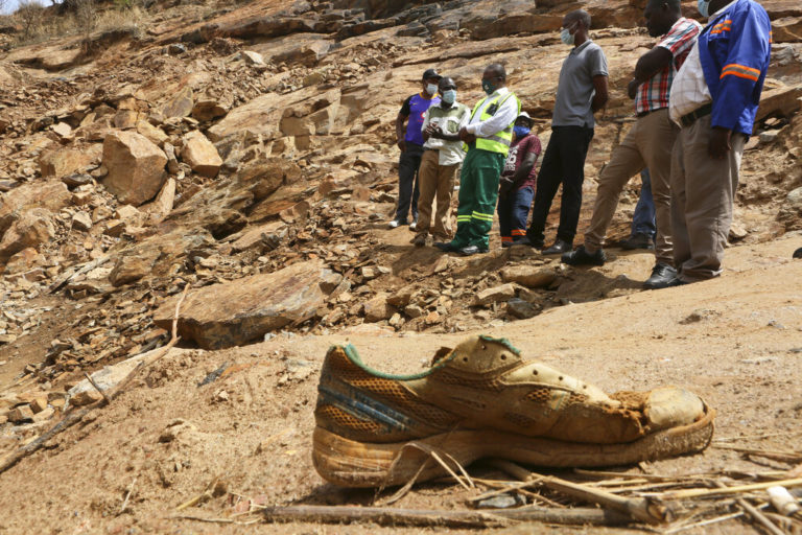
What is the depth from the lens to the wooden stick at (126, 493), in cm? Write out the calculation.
Edge pixels: (136, 476), (120, 514)
Actual size across the line of sight ≈ 14.4 cm
Size in the image = √((136 − 120)² + (514 − 476)²) = 41 px
Focal length ≈ 510 px
Distance from the camera = focal length × actual size / size in the image = 510 × 14.4 / 41 = 179.1 cm
